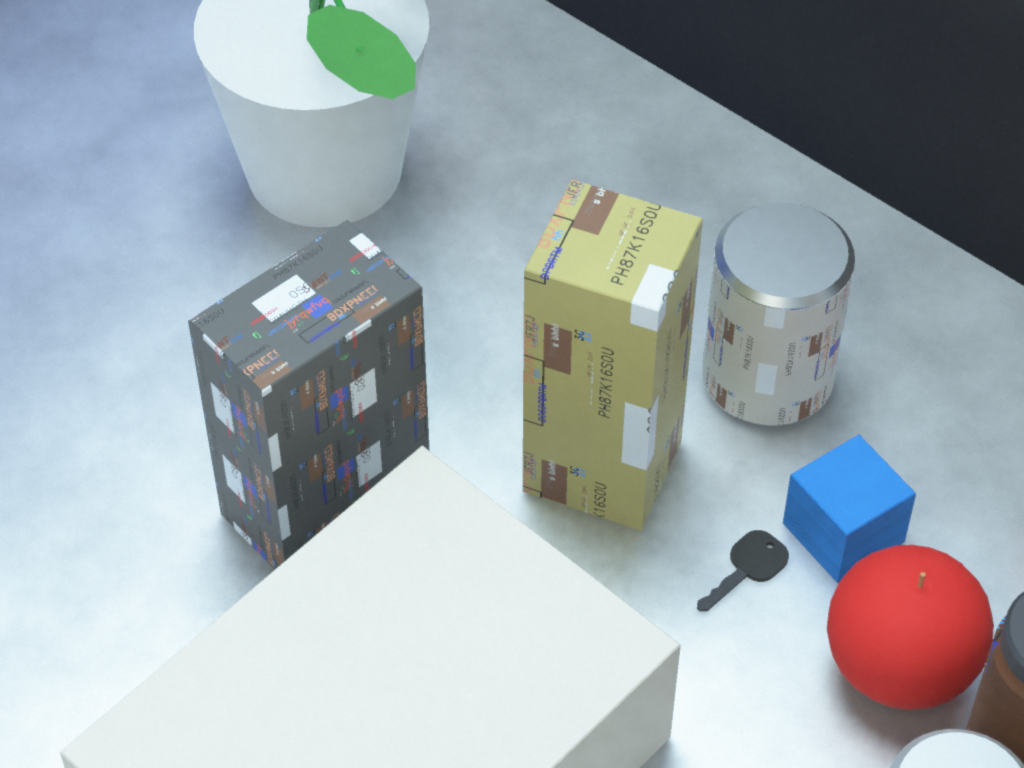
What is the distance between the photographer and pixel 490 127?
57.44 inches

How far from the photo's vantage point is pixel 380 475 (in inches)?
49.31

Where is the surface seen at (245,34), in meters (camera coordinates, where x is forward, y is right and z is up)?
(1.338, -0.150, 0.196)

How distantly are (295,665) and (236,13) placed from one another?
16.31 inches

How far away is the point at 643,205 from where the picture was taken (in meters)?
1.170

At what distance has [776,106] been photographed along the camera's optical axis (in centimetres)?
169.6

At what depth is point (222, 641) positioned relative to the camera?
3.707 feet

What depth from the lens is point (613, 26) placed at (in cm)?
176.8

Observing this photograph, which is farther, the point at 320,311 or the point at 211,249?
the point at 211,249

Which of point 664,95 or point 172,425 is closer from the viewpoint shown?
point 172,425

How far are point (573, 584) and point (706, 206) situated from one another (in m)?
0.348

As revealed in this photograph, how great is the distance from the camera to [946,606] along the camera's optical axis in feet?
3.810

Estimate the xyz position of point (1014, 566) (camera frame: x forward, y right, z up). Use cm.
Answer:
(126.4, 26.7, -9.7)

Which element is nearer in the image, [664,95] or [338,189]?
[338,189]

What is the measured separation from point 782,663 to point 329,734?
0.847 ft

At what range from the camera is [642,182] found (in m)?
1.431

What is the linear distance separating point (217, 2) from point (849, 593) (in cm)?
49.5

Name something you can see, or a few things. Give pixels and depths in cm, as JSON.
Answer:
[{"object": "can", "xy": [776, 312], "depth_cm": 123.8}]
